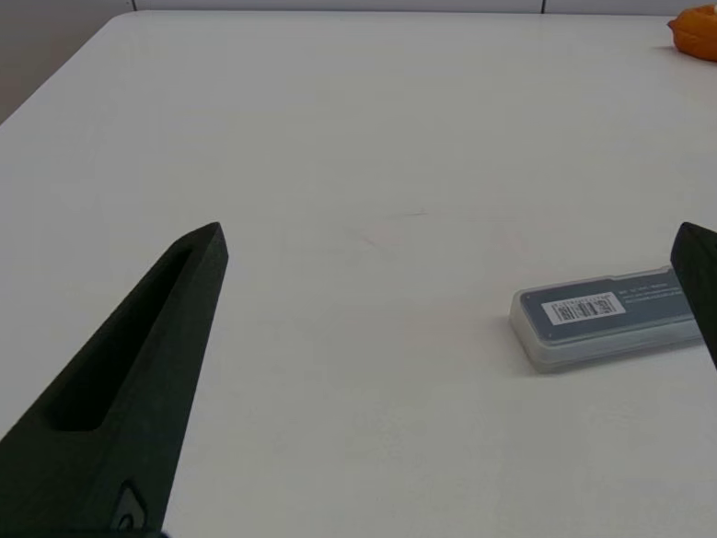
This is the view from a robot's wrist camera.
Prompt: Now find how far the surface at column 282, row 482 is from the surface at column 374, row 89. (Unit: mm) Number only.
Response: 321

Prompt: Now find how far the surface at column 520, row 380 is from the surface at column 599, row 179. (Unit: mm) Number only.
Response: 170

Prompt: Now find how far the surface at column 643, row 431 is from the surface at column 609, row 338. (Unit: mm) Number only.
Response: 39

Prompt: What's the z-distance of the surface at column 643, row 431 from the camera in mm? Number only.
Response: 215

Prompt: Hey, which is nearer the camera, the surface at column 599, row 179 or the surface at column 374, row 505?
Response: surface at column 374, row 505

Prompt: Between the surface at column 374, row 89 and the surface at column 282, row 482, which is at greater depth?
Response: surface at column 374, row 89

